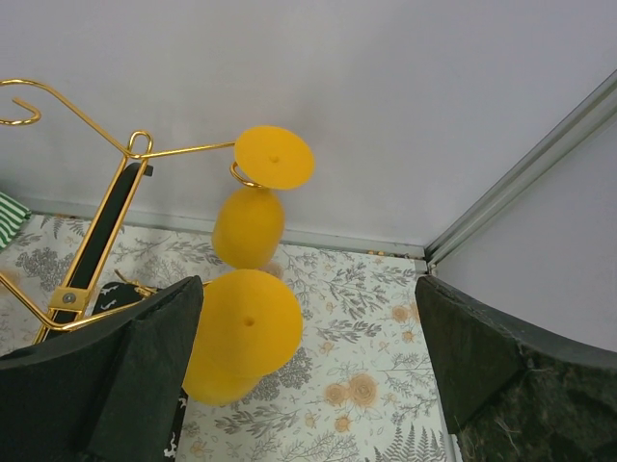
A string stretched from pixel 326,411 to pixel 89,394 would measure 19.2 inches.
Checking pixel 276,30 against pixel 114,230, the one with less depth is pixel 114,230.
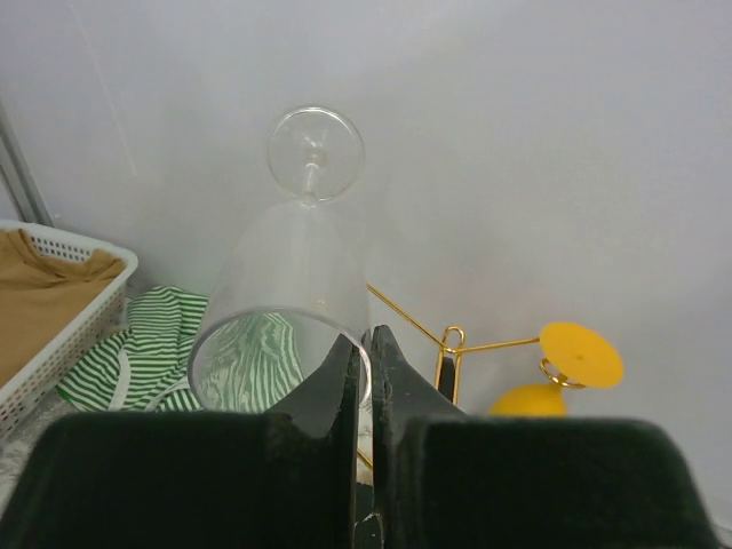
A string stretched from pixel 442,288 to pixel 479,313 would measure 2.1 inches.
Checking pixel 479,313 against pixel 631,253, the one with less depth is pixel 631,253.
